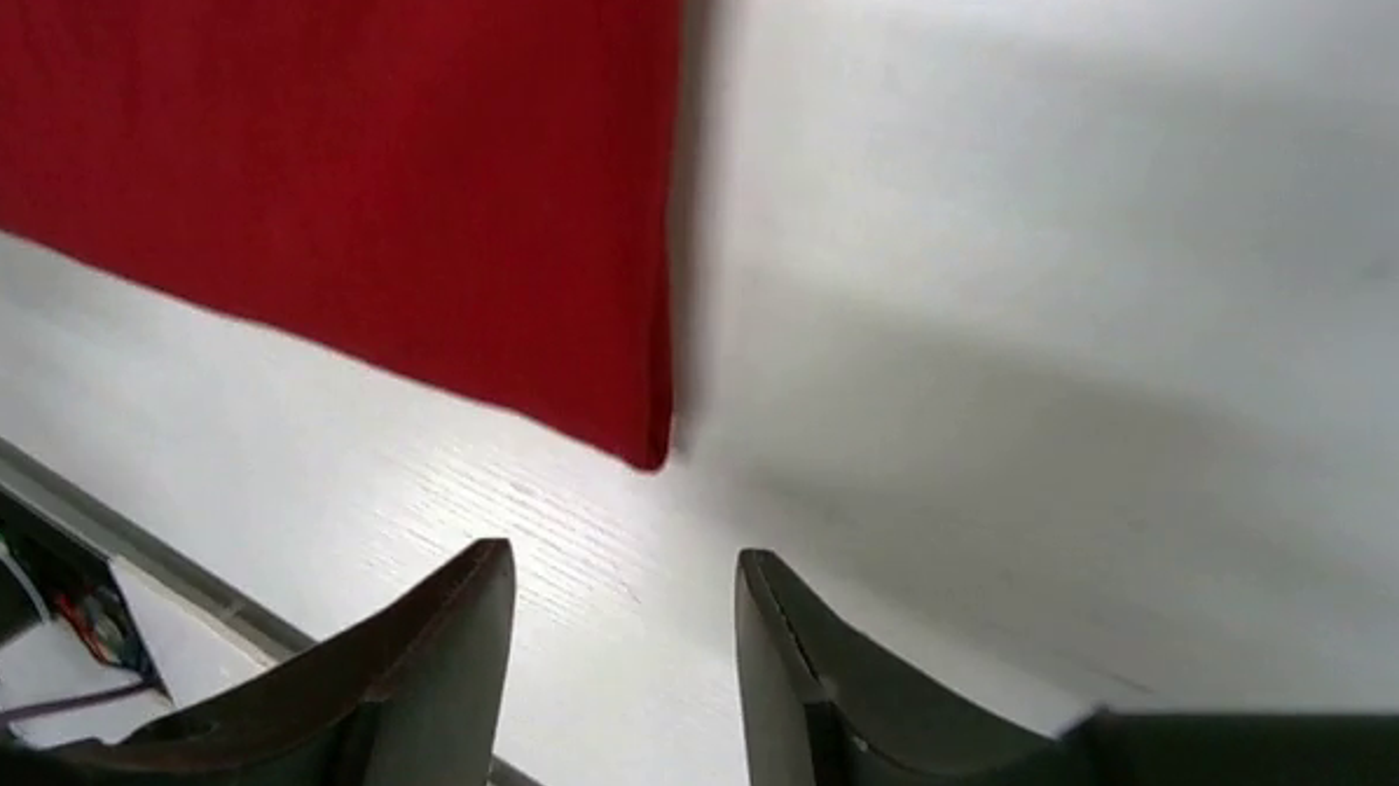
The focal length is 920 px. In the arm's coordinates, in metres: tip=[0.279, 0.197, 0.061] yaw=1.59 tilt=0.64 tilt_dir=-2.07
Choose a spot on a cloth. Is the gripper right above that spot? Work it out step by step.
Cloth: at (366, 125)
Going straight down, the gripper lands at: (754, 446)
Gap right in the picture: about -0.088 m
Gap up in the picture: about 0.052 m
Picture right, in the arm's axes = (cos(yaw), sin(yaw)) = (cos(1.59), sin(1.59)) = (-0.019, 1.000)
Picture up, in the arm's axes = (-sin(yaw), cos(yaw)) = (-1.000, -0.019)
Move = gap right * picture right + gap up * picture up = -0.088 * (-0.019, 1.000) + 0.052 * (-1.000, -0.019) = (-0.050, -0.089) m
New position = tip + move = (0.279, 0.197) + (-0.050, -0.089) = (0.229, 0.108) m
Length of the move = sqrt((-0.050)^2 + (-0.089)^2) = 0.102 m
Lined up (within 0.02 m)? 0.102 >= 0.02, so no
